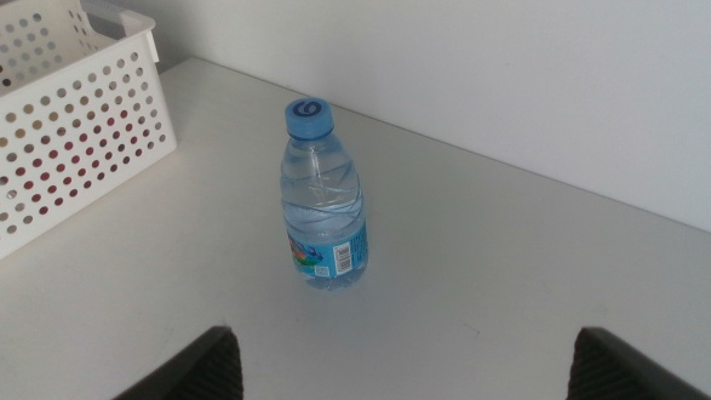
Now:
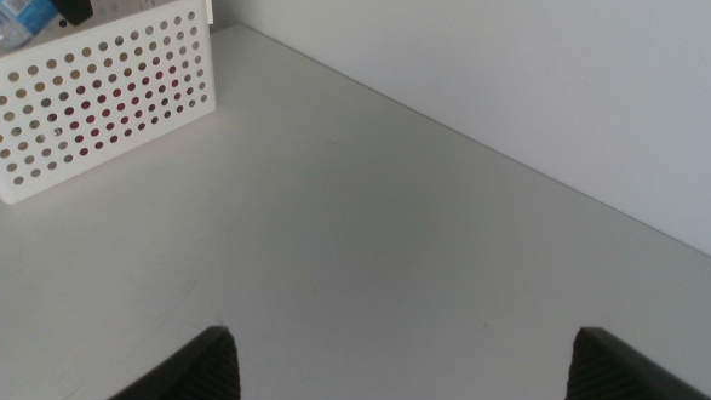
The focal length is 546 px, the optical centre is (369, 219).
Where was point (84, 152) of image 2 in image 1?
[43, 210]
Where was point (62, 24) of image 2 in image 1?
[6, 84]
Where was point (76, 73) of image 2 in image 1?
[21, 131]
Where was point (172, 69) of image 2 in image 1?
[123, 114]
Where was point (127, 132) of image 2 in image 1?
[87, 184]
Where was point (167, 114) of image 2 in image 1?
[126, 160]
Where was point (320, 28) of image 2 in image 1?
[272, 51]
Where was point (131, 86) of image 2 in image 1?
[83, 137]
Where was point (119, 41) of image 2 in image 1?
[62, 93]
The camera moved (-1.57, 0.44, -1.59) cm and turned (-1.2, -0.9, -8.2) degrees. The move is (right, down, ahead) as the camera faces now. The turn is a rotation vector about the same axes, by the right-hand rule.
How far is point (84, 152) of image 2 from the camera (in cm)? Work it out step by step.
Match in image 1: (43, 210)
Lens distortion: small
Without the rotation = (43, 210) rotated by (1.2, 0.9, 8.2) degrees = (59, 153)
Shift in x = 59 - 84 = -25 px
Pixels from centre = 59 - 369 = -310 px
Depth = (focal length · move right - pixels from centre · move ahead) / shift = (546 · (-1.57) - (-310) · (-1.59)) / (-25) = (-857.22 - 492.9) / (-25) = -1350.12 / (-25) = 54.0 cm
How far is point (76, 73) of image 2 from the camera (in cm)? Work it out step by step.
Match in image 1: (21, 131)
Lens distortion: small
Without the rotation = (21, 131) rotated by (1.2, 0.9, 8.2) degrees = (48, 72)
Shift in x = 48 - 76 = -28 px
Pixels from centre = 48 - 369 = -321 px
Depth = (focal length · move right - pixels from centre · move ahead) / shift = (546 · (-1.57) - (-321) · (-1.59)) / (-28) = (-857.22 - 510.39) / (-28) = -1367.61 / (-28) = 48.8 cm
